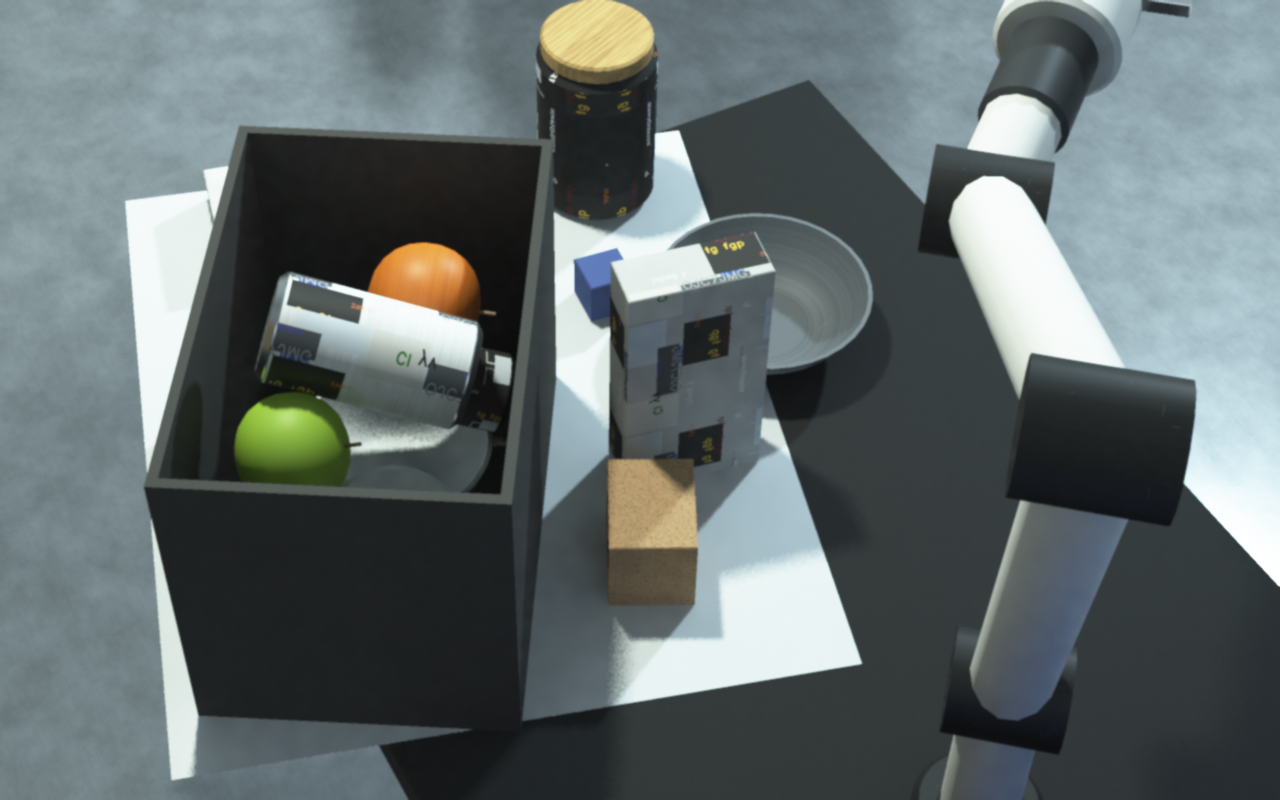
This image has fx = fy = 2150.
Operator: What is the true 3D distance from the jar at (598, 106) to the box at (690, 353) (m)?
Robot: about 0.26 m
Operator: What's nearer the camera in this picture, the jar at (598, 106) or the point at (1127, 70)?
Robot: the jar at (598, 106)
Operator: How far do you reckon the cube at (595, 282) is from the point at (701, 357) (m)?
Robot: about 0.19 m
